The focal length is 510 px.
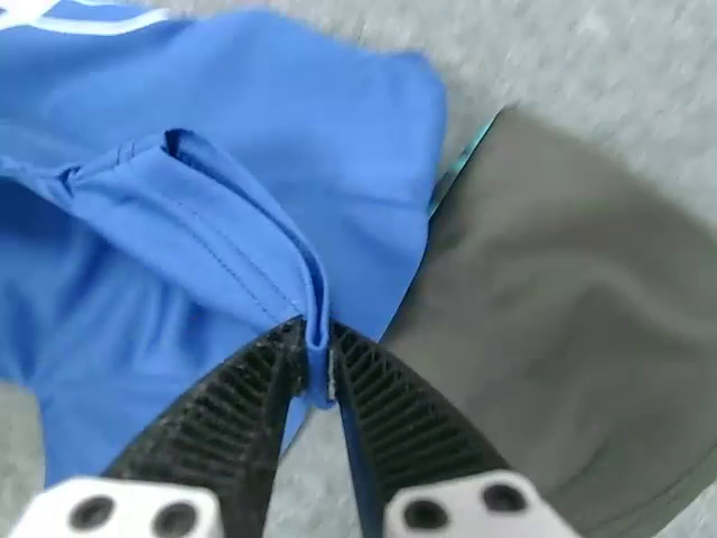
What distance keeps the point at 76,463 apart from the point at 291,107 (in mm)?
180

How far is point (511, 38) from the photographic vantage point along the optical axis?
0.822 ft

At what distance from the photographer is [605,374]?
21.7 centimetres

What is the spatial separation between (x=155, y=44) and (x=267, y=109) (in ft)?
0.180

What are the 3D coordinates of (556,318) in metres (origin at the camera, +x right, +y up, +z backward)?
(0.085, -0.024, -0.212)

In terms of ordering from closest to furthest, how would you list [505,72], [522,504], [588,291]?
[522,504] → [588,291] → [505,72]

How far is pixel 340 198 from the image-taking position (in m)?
0.212

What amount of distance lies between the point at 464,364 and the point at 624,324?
0.070 m

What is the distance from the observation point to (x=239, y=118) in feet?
0.714

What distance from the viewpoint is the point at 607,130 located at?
264 millimetres

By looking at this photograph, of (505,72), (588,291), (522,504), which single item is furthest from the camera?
(505,72)

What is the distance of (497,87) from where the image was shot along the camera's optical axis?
0.832ft

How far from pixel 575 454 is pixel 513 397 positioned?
0.129 feet

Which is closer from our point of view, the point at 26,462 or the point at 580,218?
the point at 580,218

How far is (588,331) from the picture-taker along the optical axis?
214mm

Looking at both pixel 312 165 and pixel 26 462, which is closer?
pixel 312 165

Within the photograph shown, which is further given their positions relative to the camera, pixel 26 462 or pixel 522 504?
pixel 26 462

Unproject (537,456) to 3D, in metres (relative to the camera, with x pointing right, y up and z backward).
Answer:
(0.079, -0.083, -0.219)

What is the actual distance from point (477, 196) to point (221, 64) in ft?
0.405

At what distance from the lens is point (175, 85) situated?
0.217 m

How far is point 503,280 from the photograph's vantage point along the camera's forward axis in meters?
0.212

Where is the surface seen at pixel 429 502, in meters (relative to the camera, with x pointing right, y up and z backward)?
(0.011, -0.035, -0.075)

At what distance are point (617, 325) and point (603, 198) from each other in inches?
2.13
